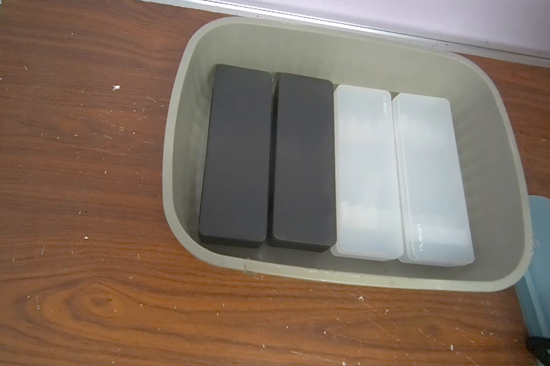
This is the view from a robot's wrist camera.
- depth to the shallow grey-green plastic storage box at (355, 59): 313 millimetres.
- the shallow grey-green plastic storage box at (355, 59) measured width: 365 millimetres.
